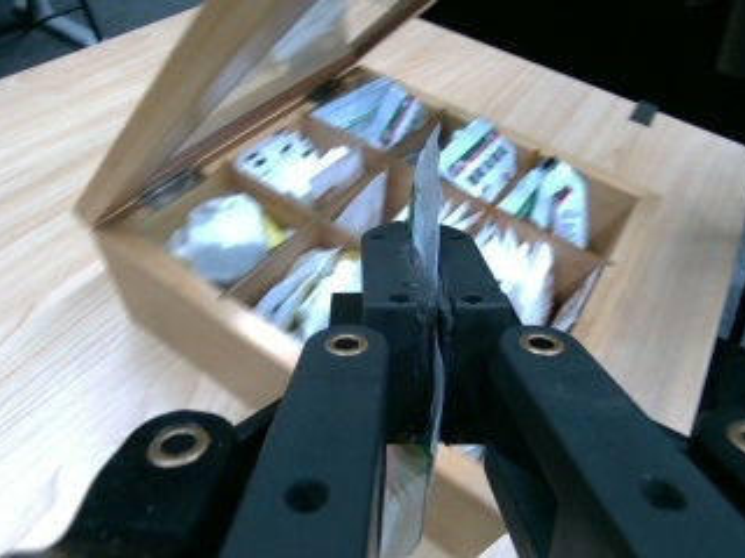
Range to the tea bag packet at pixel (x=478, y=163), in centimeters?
31.3 cm.

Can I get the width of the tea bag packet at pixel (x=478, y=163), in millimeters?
46 mm.

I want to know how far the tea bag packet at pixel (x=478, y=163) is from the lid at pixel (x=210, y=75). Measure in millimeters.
191 mm.

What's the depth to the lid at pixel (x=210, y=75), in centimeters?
16.2 cm.

